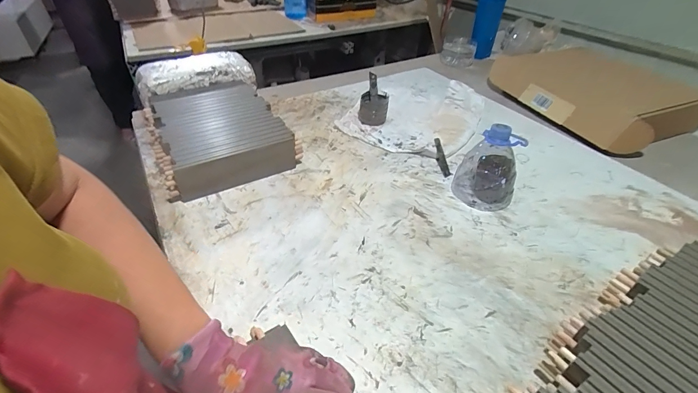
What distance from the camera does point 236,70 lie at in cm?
85.6

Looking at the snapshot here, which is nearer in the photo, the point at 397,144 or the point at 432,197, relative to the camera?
the point at 432,197

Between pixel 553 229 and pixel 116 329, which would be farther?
pixel 553 229

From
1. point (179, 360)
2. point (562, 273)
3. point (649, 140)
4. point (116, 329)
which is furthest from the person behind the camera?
point (649, 140)

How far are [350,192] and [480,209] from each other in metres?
0.224

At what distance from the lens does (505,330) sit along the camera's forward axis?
41.6cm

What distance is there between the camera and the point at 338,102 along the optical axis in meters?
0.931

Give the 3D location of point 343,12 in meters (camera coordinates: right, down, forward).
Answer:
(-0.027, -0.936, 1.751)

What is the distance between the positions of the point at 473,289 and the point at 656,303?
189 mm

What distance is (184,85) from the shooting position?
0.793 meters

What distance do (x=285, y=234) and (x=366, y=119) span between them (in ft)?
1.318

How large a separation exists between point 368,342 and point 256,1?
232.2 centimetres

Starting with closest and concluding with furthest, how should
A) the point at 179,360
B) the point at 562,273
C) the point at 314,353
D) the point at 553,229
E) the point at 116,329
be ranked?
1. the point at 116,329
2. the point at 179,360
3. the point at 314,353
4. the point at 562,273
5. the point at 553,229

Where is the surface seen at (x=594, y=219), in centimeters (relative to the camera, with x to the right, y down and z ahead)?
(40.5, 3.9, 56.9)

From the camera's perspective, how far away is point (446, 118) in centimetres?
81.0

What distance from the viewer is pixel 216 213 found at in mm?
564

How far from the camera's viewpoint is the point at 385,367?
37.9 centimetres

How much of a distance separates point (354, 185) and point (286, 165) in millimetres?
139

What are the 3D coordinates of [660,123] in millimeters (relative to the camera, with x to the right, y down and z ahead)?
(634, -149, 702)

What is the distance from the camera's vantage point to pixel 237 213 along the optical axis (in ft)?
1.855

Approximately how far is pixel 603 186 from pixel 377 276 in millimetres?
470

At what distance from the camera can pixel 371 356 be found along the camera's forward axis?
15.27 inches
